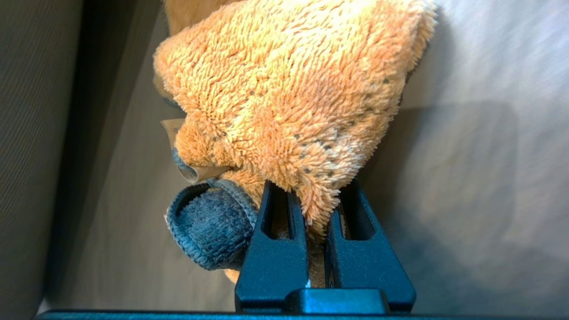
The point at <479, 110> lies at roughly 118 mm from the camera.
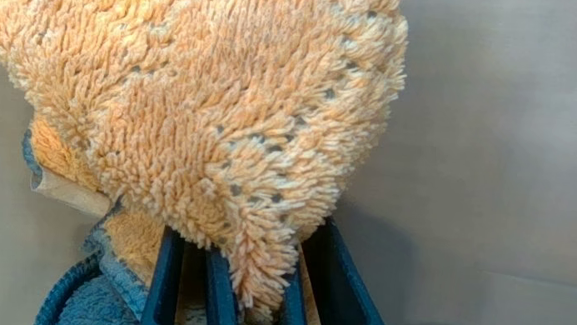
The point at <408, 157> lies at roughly 179 mm from the camera.
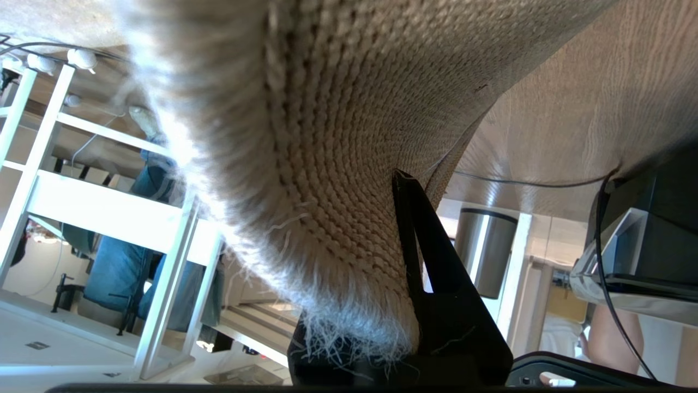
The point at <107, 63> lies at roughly 840 mm from the camera.
